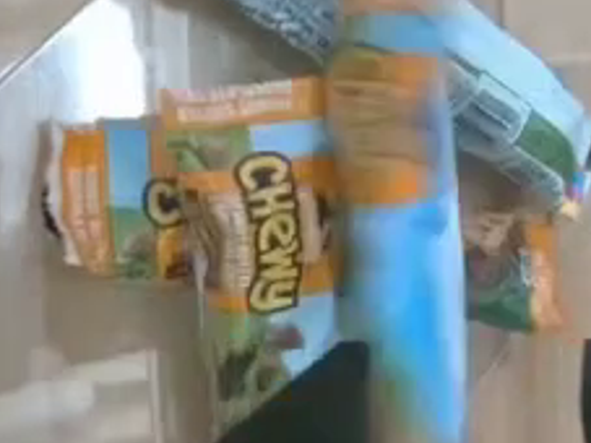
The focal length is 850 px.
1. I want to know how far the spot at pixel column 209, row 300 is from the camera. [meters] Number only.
0.182
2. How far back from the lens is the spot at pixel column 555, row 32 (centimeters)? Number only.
25.6
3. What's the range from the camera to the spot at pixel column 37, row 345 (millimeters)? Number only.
199
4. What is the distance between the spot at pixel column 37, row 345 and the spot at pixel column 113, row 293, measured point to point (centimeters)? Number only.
2.0
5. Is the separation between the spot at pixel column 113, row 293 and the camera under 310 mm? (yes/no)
Yes
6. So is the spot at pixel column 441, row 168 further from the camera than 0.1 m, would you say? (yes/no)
Yes
